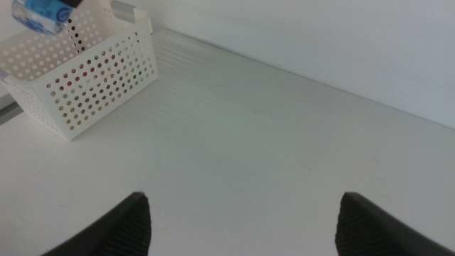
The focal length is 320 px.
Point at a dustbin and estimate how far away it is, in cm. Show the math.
Position in the image: (84, 78)
Edge pixels: (18, 103), (145, 13)
Size in the image = sqrt((145 - 18)^2 + (103 - 13)^2) = 156 px
Physical size ≈ 28.4 cm
Depth = focal length * physical size / size in the image = 320 * 28.4 / 156 = 58.3 cm
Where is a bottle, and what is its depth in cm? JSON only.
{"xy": [43, 14], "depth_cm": 41.4}
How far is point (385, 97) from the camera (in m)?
0.596
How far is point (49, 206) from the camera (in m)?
0.500
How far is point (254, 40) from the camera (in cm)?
71.0
